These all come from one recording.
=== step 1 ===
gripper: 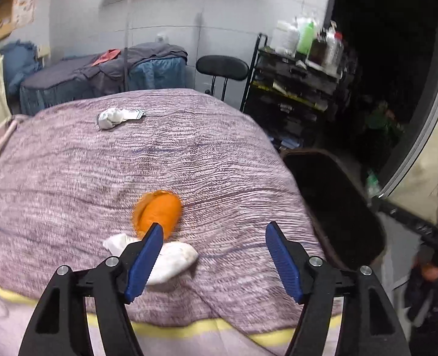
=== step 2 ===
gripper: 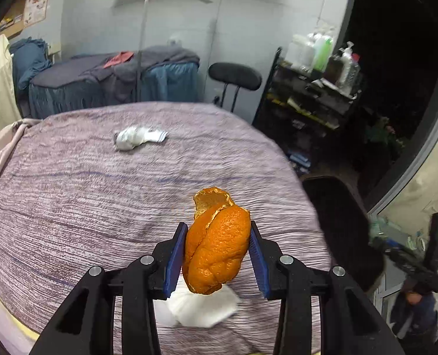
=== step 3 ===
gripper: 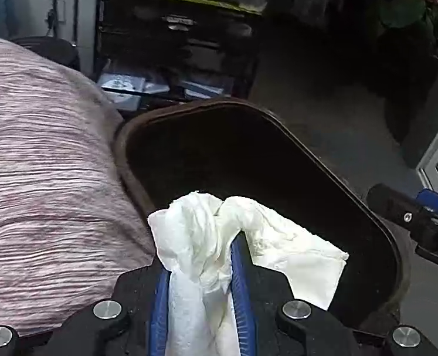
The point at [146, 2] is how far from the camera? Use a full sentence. The scene depth at the point at [146, 2] is 0.629 m.
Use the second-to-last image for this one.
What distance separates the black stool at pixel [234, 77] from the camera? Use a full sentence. In camera coordinates, the black stool at pixel [234, 77] has a depth of 0.863 m.
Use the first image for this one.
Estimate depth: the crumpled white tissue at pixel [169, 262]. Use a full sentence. Looking through the camera, the crumpled white tissue at pixel [169, 262] is about 0.140 m away.
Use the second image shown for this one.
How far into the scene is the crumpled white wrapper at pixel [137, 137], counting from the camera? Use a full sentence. Measured from the camera, the crumpled white wrapper at pixel [137, 137] is 0.247 m away.
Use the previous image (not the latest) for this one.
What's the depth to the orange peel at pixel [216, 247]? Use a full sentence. The distance between the lens and the orange peel at pixel [216, 247] is 0.094 m.
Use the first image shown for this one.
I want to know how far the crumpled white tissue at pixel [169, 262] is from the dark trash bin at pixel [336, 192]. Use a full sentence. A straight line from the crumpled white tissue at pixel [169, 262] to the dark trash bin at pixel [336, 192] would be 0.434 m long.
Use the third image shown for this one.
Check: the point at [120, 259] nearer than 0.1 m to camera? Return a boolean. false
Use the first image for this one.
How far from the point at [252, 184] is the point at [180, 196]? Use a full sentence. Taking depth into account, the point at [180, 196] and the point at [252, 184] are 0.091 m apart.
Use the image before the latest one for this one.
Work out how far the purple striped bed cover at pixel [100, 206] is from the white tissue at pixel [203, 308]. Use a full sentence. A straight line from the purple striped bed cover at pixel [100, 206] to the white tissue at pixel [203, 308] would be 0.174 m long.
